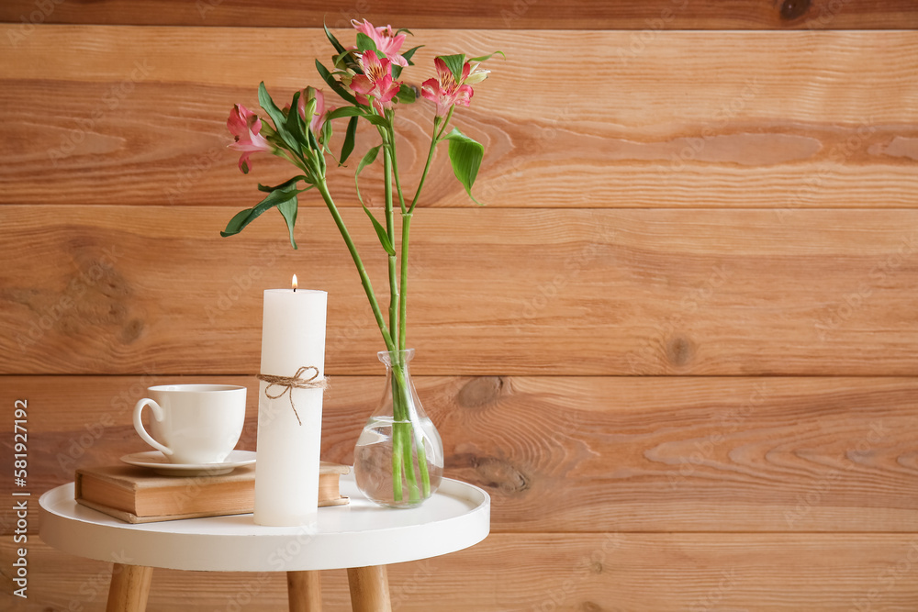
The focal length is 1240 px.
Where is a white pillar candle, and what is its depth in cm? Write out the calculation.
Pixel: (280, 417)
Edge pixels: (284, 526), (295, 291)
Apparent size = √((295 - 284)² + (526 - 291)²) = 235 px
Real size ≈ 22.3 cm
Depth = focal length × real size / apparent size = 1240 × 22.3 / 235 = 117.7 cm
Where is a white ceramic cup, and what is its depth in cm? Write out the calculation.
Pixel: (193, 421)
Edge pixels: (134, 423), (244, 419)
Apparent size = √((244 - 134)² + (423 - 419)²) = 110 px
Real size ≈ 10.9 cm
Depth = focal length × real size / apparent size = 1240 × 10.9 / 110 = 122.9 cm
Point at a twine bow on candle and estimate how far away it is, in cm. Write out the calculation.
Pixel: (294, 384)
Edge pixels: (264, 389), (327, 380)
Apparent size = √((327 - 264)² + (389 - 380)²) = 64 px
Real size ≈ 6.0 cm
Depth = focal length × real size / apparent size = 1240 × 6.0 / 64 = 116.2 cm
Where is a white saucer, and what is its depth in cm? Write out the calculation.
Pixel: (189, 468)
Edge pixels: (121, 460), (253, 462)
Apparent size = √((253 - 121)² + (462 - 460)²) = 132 px
Real size ≈ 13.2 cm
Depth = focal length × real size / apparent size = 1240 × 13.2 / 132 = 124.0 cm
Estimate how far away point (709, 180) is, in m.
1.672
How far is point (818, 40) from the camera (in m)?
1.675
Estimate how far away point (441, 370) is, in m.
1.657
